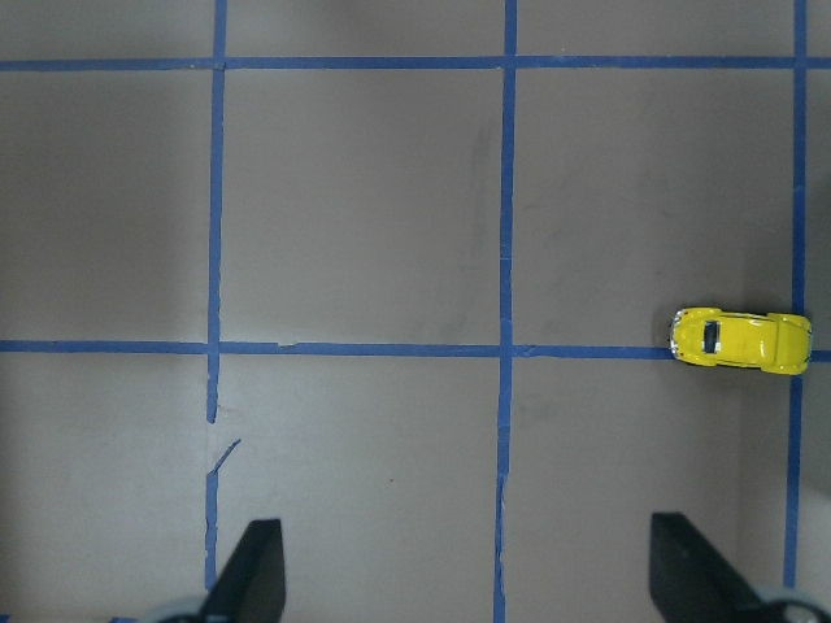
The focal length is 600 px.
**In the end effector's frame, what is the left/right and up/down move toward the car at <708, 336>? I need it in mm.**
215 millimetres right, then 9 millimetres up

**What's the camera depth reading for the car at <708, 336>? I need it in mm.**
473 millimetres

